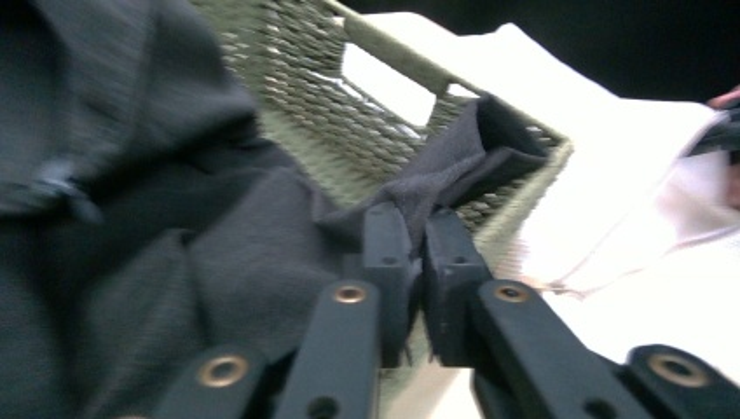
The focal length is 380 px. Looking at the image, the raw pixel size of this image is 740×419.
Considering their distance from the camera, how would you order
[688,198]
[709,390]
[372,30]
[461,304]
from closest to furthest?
[709,390]
[461,304]
[372,30]
[688,198]

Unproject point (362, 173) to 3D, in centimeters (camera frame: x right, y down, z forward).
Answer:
(-0.7, -3.1, 32.3)

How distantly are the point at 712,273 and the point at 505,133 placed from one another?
0.35m

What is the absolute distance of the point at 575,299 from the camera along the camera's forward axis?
0.29 meters

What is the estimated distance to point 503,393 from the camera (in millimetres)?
63

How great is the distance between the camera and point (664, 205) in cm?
42.2

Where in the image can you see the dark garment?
(454, 166)

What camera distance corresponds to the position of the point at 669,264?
357 millimetres

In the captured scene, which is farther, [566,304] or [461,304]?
[566,304]

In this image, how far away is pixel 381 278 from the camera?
0.260 feet

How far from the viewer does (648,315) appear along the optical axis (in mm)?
304

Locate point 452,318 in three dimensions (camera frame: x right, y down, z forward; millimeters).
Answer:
(17, 22, 77)

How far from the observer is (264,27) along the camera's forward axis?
1.053ft

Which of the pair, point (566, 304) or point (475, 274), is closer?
point (475, 274)

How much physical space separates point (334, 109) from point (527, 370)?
0.29m

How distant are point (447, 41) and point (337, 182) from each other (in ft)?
1.32

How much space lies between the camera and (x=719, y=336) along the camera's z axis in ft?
1.01
